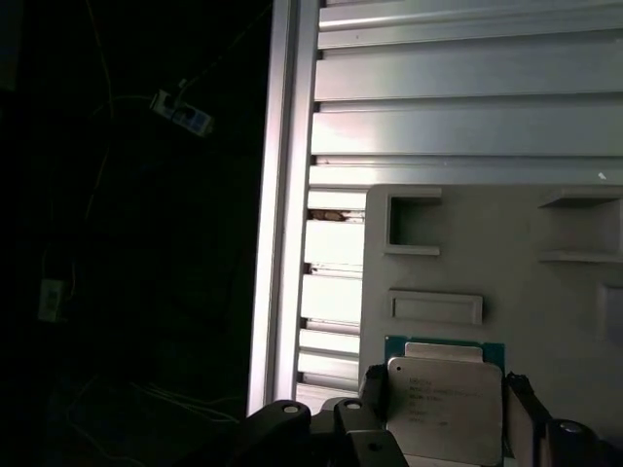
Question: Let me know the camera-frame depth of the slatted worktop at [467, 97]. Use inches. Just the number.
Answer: 10.0

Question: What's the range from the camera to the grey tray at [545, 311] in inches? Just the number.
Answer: 9.0

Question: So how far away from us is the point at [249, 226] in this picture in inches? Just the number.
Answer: 43.8

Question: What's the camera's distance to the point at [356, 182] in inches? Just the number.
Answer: 10.6

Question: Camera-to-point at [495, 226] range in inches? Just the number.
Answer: 9.4

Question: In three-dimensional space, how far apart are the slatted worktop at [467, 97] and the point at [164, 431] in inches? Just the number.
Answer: 49.2

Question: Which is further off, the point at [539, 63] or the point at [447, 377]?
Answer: point at [539, 63]

